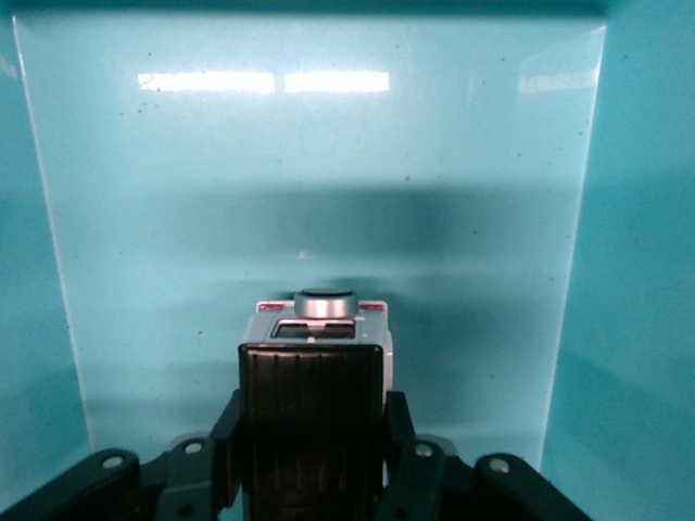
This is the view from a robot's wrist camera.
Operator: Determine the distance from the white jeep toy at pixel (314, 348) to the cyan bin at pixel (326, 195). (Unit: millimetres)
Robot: 68 millimeters
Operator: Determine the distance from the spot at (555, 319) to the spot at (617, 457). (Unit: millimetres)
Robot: 58 millimeters
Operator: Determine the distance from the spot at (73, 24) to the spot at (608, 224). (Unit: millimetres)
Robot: 212 millimeters
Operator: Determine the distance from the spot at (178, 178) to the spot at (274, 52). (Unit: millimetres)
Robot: 61 millimeters
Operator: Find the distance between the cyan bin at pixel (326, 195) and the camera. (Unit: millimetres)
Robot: Approximately 170 millimeters.
